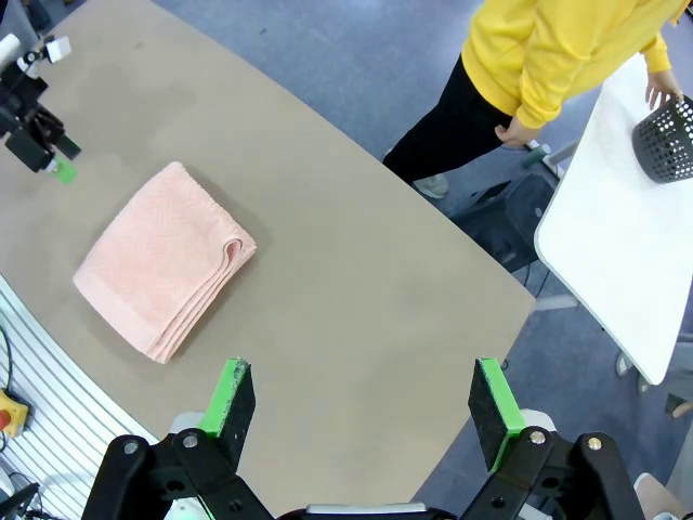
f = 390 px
(1) Range to the point at <433, 293>?
Solution: 66.4 centimeters
(2) Range to the point at <328, 54>?
Solution: 168.5 centimeters
(3) Range to the point at <311, 387>?
Solution: 59.7 centimeters
(4) Range to the point at <283, 276>?
Solution: 61.5 centimeters
(5) Range to the point at <402, 64>?
Solution: 176.4 centimeters
(6) Range to the point at <145, 388>?
Solution: 54.1 centimeters
(7) Depth reading at the point at <171, 208>?
Solution: 53.4 centimeters
